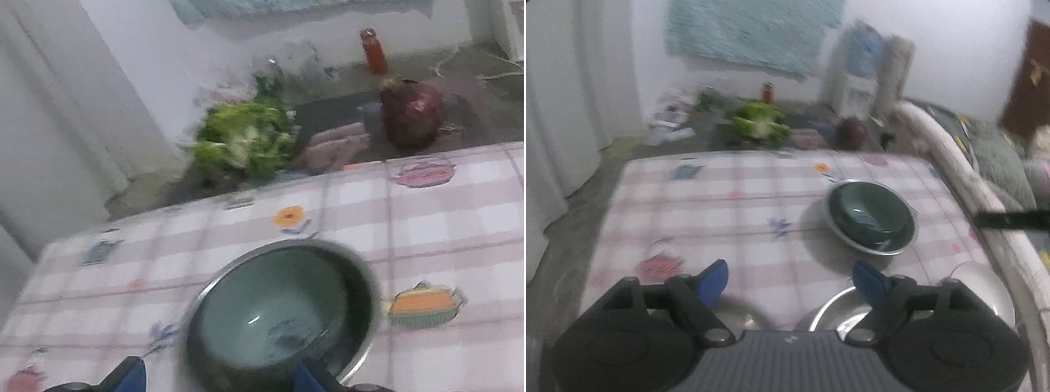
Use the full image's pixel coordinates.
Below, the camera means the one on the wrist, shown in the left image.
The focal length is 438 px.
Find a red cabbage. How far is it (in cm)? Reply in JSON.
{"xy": [410, 110], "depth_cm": 51.4}
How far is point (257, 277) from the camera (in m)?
0.39
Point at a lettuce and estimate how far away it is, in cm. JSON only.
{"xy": [247, 133], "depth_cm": 66.4}
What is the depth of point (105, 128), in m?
1.85
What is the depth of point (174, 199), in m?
0.75
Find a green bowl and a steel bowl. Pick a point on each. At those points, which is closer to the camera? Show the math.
Green bowl: pixel (259, 317), depth ≈ 39.0 cm
Steel bowl: pixel (365, 281), depth ≈ 31.8 cm
Depths: 31.8 < 39.0
Closer to the camera: steel bowl
